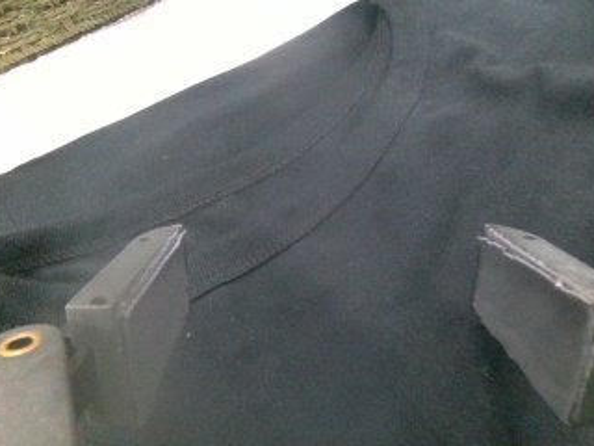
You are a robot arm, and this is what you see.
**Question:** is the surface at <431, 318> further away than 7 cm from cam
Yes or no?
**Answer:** yes

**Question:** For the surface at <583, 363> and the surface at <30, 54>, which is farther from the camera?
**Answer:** the surface at <30, 54>

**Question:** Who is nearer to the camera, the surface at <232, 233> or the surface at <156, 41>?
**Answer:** the surface at <232, 233>

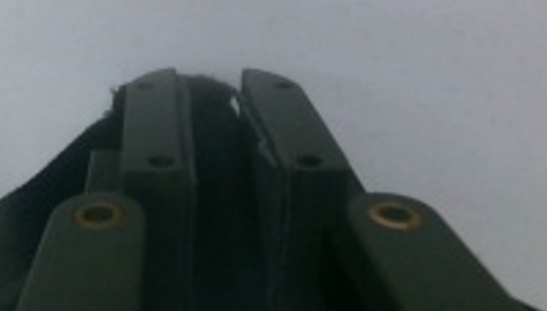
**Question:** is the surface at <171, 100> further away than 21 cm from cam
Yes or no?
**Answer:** no

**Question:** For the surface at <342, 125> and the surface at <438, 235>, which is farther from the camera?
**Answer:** the surface at <342, 125>

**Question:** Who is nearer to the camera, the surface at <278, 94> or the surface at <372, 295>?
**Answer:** the surface at <372, 295>

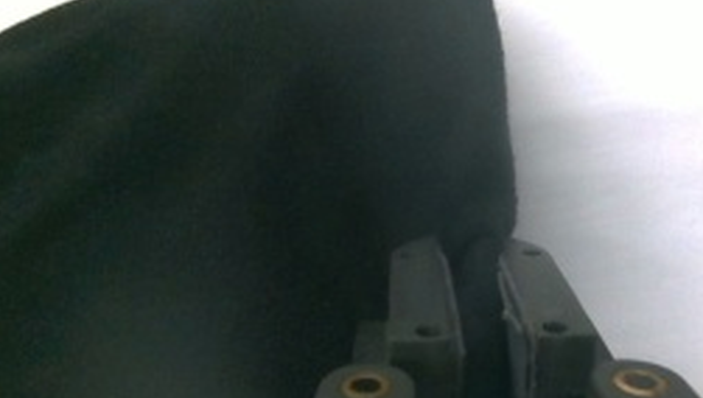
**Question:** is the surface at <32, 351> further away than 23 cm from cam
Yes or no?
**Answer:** no

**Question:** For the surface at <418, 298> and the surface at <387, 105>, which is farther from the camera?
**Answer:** the surface at <387, 105>

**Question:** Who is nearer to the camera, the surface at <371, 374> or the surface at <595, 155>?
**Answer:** the surface at <371, 374>

